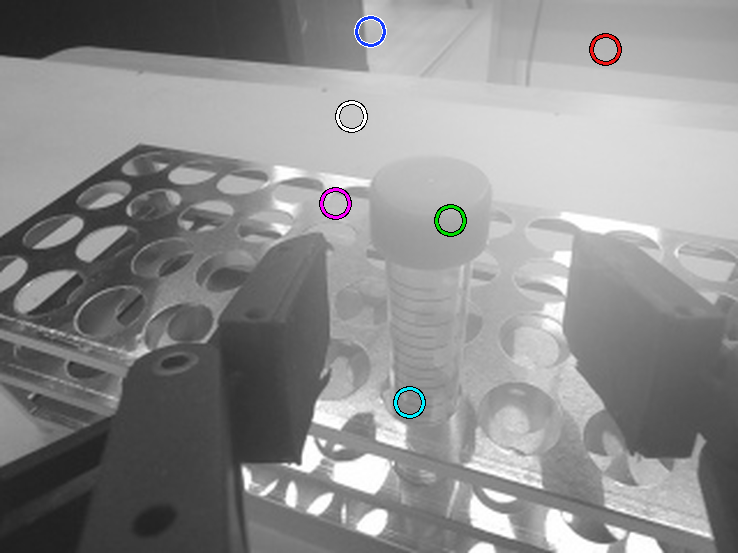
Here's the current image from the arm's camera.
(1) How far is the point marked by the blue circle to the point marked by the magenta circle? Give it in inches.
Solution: around 118.2 inches
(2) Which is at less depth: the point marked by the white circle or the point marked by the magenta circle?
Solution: the point marked by the magenta circle
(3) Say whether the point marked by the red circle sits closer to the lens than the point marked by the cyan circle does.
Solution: no
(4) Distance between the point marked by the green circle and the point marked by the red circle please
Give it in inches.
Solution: around 59.4 inches
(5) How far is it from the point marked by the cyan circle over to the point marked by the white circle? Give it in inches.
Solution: around 13.2 inches
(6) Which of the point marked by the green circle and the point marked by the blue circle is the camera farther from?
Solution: the point marked by the blue circle
